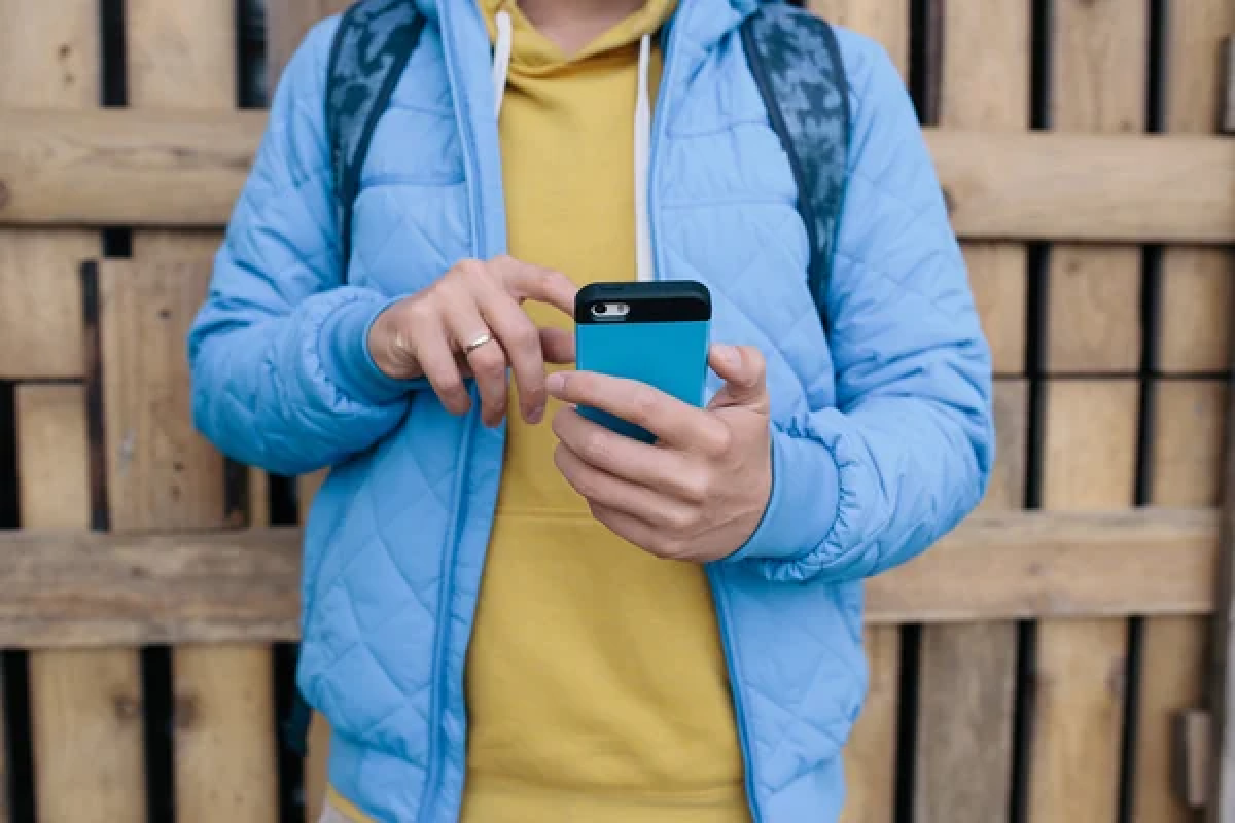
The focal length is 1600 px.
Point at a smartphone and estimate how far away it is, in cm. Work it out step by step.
Location: (645, 340)
Edge pixels: (575, 324), (707, 352)
Size in the image = √((707 − 575)² + (352 − 324)²) = 135 px
True size ≈ 6.6 cm
Distance from the camera = focal length × true size ÷ size in the image = 1600 × 6.6 ÷ 135 = 78.2 cm
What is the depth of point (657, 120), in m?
0.968
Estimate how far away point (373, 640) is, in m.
0.972
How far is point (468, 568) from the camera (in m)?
0.948
